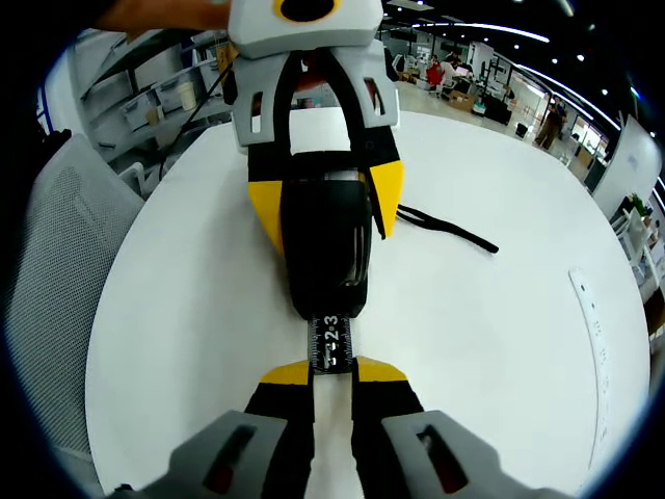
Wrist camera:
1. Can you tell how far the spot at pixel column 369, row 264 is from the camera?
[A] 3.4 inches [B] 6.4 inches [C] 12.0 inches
[B]
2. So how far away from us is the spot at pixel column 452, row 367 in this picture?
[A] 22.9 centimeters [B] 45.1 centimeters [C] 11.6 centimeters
[C]
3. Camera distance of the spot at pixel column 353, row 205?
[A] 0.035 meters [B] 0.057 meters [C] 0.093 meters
[C]
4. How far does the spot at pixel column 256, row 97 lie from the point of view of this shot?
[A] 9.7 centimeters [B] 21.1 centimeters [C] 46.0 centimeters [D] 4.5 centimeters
[A]
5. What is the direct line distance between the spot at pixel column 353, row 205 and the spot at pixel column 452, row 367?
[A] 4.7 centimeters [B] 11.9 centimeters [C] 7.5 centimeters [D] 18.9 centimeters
[B]
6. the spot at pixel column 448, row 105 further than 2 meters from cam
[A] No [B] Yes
[B]
